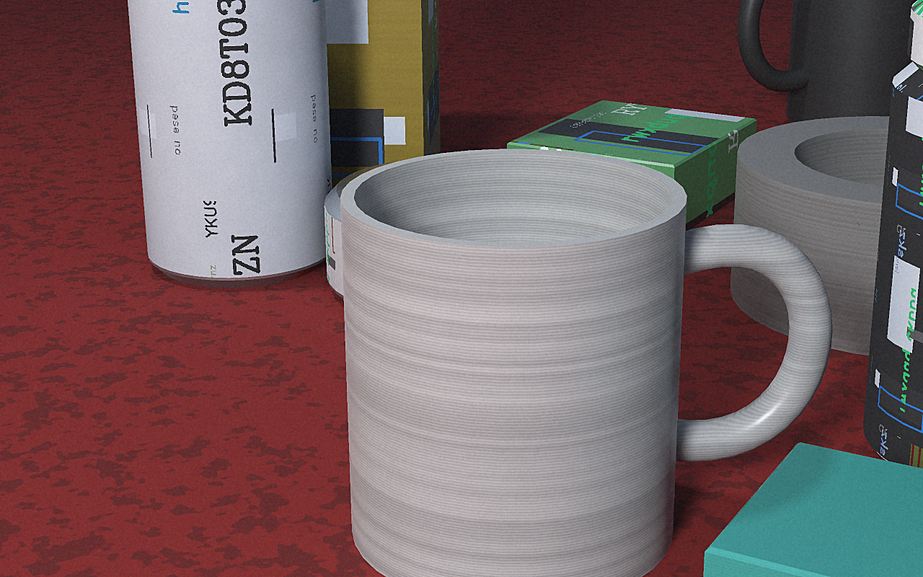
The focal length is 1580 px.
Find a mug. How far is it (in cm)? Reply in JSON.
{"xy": [539, 360], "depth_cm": 32.4}
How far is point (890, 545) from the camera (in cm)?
30.2
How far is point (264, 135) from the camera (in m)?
0.520
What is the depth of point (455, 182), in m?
0.385
